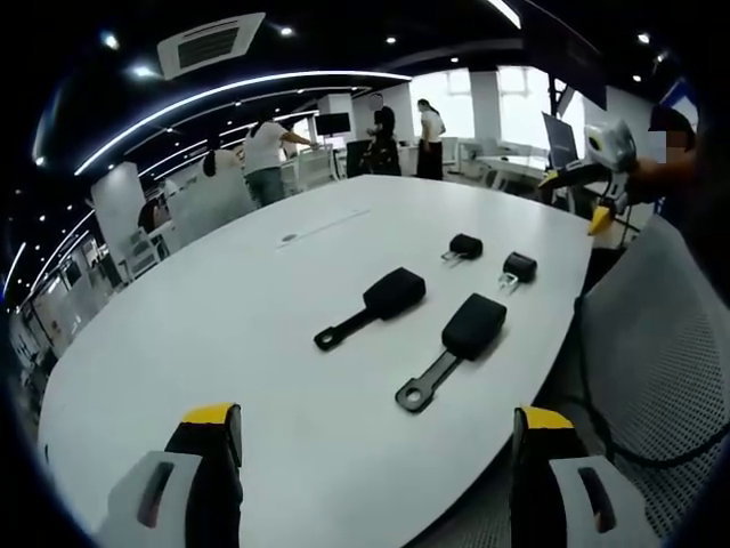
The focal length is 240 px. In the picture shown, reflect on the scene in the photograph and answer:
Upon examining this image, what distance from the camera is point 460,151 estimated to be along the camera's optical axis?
11.132ft

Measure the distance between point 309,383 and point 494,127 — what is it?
14.940 ft

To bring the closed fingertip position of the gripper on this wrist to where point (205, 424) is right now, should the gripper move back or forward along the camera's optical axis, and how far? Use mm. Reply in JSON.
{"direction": "back", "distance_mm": 50}

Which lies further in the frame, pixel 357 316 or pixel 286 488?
pixel 357 316

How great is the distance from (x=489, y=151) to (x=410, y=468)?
174.48 inches

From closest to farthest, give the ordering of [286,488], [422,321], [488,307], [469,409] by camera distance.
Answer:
1. [286,488]
2. [469,409]
3. [488,307]
4. [422,321]

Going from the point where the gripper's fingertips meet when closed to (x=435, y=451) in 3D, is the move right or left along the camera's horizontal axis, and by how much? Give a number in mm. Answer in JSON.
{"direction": "right", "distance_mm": 46}

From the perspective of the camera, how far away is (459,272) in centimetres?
35.7

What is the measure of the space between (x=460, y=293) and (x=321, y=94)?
20.701 ft

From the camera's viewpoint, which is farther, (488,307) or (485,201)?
(485,201)

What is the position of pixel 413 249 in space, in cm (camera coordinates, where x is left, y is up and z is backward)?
(-7.0, 7.1, -43.1)

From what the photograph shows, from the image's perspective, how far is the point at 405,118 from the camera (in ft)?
13.997

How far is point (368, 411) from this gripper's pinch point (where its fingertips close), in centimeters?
10.1

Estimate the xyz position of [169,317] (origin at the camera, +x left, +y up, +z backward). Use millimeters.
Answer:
(421, -59, -359)

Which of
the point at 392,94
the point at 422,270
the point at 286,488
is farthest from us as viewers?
the point at 392,94

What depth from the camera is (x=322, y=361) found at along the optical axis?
0.255 m

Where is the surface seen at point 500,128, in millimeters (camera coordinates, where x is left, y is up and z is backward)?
(-2115, 2711, -3015)

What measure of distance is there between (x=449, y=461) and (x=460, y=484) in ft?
0.075

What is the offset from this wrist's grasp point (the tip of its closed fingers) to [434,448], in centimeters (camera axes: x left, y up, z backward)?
(-4.5, -7.2, -4.8)

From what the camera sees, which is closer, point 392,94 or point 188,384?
point 188,384

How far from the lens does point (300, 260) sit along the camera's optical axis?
455 millimetres

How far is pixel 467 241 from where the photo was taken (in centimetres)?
38.7

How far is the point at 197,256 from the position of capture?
604 millimetres

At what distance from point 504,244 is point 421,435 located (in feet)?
1.248

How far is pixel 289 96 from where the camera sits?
13.206ft

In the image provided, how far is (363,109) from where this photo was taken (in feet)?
15.607

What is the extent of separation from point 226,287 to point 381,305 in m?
0.333
